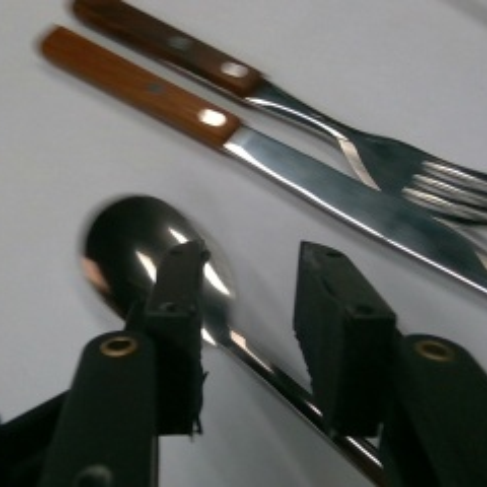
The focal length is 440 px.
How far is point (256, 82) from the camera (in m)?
0.161
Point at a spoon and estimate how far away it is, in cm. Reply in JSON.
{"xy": [138, 228], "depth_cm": 12.9}
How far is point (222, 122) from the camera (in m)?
0.152
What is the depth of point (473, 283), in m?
0.124
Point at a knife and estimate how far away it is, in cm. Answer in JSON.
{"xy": [382, 216], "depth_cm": 13.6}
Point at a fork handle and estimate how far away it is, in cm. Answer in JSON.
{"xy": [234, 82], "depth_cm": 15.9}
